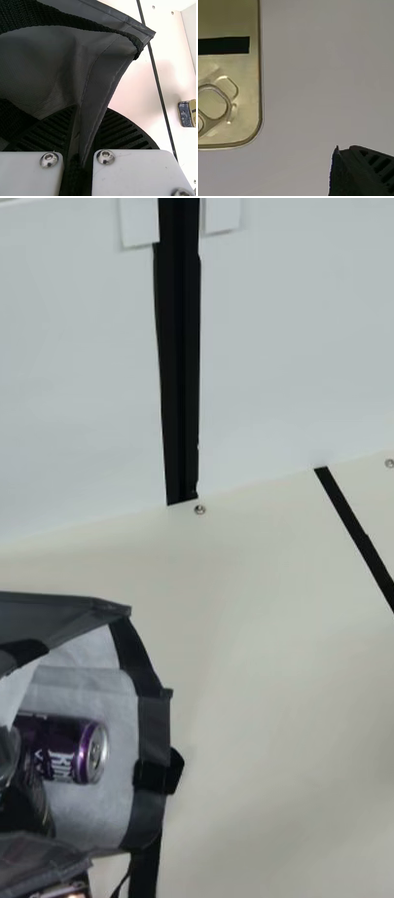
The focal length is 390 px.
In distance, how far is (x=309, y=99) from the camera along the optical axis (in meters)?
0.29

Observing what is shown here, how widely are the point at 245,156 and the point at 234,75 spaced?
0.07 m

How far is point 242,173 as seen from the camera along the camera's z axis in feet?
0.91

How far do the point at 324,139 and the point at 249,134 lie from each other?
0.08m

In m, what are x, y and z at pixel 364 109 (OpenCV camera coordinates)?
(0.050, 0.010, 0.309)

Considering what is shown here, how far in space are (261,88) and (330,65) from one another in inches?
3.15

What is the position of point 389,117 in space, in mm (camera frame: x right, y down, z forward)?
(70, 16, 316)

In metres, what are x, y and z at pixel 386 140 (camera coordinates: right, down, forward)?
(0.068, 0.034, 0.316)

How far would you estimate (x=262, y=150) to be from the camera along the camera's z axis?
0.28 m

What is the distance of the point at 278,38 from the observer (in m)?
0.28

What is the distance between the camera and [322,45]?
29.7 cm

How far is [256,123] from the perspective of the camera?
0.766 feet

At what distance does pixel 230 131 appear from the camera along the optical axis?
0.747 ft

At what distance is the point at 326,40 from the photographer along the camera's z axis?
297 millimetres

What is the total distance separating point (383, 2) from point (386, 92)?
0.220 feet

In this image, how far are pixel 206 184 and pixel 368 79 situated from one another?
144 millimetres

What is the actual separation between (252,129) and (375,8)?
14.2cm

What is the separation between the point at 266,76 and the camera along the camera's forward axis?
0.926ft
